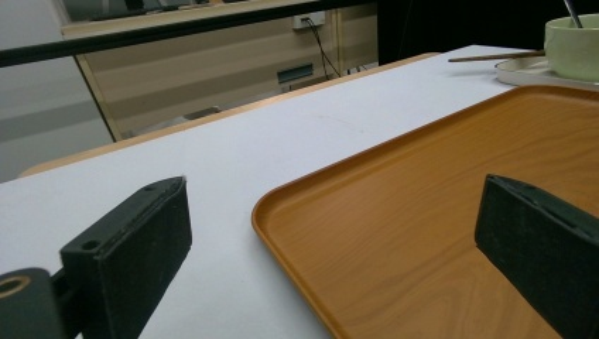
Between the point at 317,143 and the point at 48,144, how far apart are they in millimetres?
1237

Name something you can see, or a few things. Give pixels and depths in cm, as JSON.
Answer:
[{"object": "large orange-brown wooden tray", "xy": [438, 212], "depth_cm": 20.3}]

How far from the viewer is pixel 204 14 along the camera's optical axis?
116.7 centimetres

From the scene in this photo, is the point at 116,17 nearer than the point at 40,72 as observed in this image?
No

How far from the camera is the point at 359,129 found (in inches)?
13.33

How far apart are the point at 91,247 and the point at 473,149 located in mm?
287

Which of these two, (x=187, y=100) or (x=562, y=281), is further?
(x=187, y=100)

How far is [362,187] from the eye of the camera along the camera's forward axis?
23.9 centimetres

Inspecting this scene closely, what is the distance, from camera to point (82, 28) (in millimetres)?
1058

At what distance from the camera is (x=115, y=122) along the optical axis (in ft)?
4.089

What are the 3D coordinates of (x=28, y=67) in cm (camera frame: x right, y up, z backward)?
(-90.3, 34.0, -101.5)

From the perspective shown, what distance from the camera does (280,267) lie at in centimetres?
18.2

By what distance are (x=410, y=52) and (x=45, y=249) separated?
146.9 centimetres

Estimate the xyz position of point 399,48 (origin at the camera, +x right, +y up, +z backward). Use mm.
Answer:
(465, 557, -1414)

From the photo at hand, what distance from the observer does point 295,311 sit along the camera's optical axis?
15.6cm

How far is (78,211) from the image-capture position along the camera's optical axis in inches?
10.31

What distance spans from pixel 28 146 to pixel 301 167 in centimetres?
127.1

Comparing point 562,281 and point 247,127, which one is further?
point 247,127
